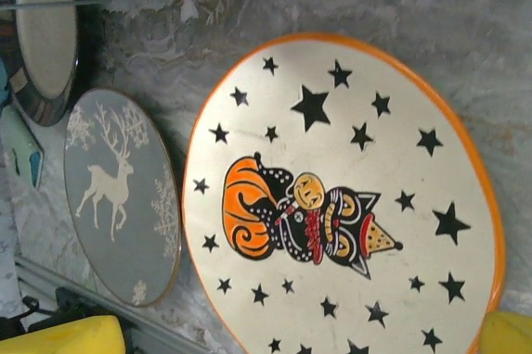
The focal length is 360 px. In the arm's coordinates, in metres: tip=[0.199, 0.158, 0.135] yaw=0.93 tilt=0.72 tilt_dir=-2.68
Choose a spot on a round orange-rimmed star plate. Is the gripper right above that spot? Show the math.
Round orange-rimmed star plate: pixel (343, 212)
Where the gripper would land: (435, 240)
Error right in the picture ~ -0.055 m
Error up in the picture ~ 0.008 m
Picture right, in the arm's axes = (cos(yaw), sin(yaw)) = (cos(0.93), sin(0.93)) = (0.598, 0.802)
Picture up, in the arm's axes = (-sin(yaw), cos(yaw)) = (-0.802, 0.598)
Move = error right * picture right + error up * picture up = -0.055 * (0.598, 0.802) + 0.008 * (-0.802, 0.598) = (-0.039, -0.039) m
New position = tip + move = (0.199, 0.158) + (-0.039, -0.039) = (0.160, 0.119) m
Length of the move = sqrt((-0.039)**2 + (-0.039)**2) = 0.055 m
Lined up (within 0.02 m)? 0.055 >= 0.02, so no
